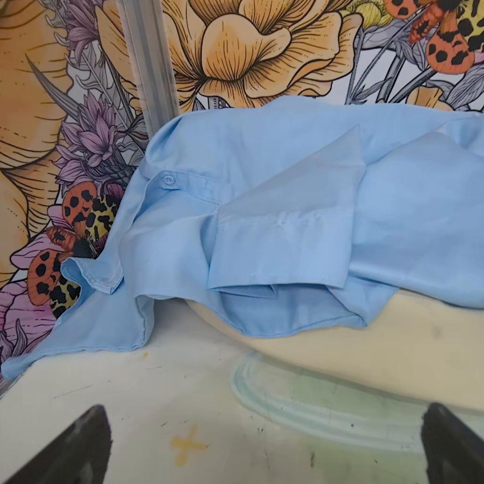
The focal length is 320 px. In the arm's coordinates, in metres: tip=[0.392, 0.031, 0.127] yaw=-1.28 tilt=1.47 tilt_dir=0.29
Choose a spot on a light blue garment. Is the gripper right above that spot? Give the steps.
Light blue garment: at (296, 207)
Spot straight below the gripper: below the image
Error right in the image ≈ 0.023 m
Error up in the image ≈ 0.158 m
Image right, in the arm's axes = (cos(yaw), sin(yaw)) = (cos(-1.28), sin(-1.28)) = (0.287, -0.958)
Image up, in the arm's axes = (-sin(yaw), cos(yaw)) = (0.958, 0.287)
Move = error right × image right + error up × image up = 0.023 × (0.287, -0.958) + 0.158 × (0.958, 0.287) = (0.158, 0.023) m
Target = tip + move = (0.392, 0.031) + (0.158, 0.023) = (0.550, 0.054) m
Distance to move = √(0.158² + 0.023²) = 0.160 m
Lined up (within 0.02 m)? 0.160 ≥ 0.02, so no
